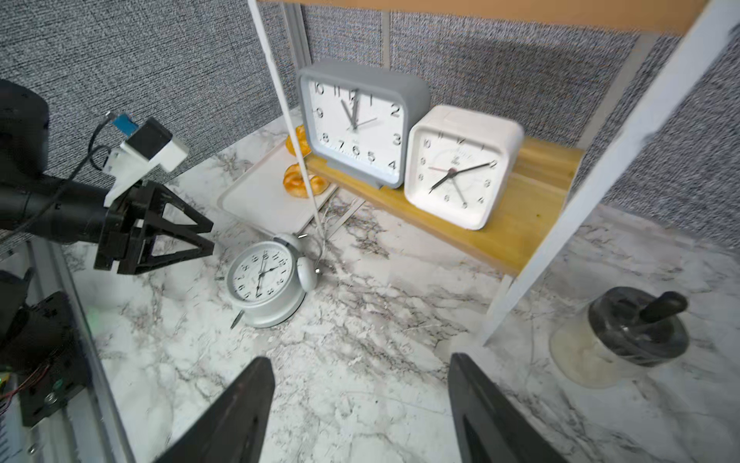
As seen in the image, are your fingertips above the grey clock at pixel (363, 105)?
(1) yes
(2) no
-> (2)
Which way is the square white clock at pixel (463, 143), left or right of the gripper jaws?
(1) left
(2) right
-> (2)
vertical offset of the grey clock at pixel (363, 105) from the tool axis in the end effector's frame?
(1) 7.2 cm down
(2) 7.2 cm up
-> (2)
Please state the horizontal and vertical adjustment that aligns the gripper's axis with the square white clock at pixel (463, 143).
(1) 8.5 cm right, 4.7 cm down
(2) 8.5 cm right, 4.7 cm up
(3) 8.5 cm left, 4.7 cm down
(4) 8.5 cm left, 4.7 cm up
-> (2)
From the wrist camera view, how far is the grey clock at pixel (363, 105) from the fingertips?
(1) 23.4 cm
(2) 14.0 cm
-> (1)
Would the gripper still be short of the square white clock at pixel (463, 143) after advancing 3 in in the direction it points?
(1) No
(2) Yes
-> (2)
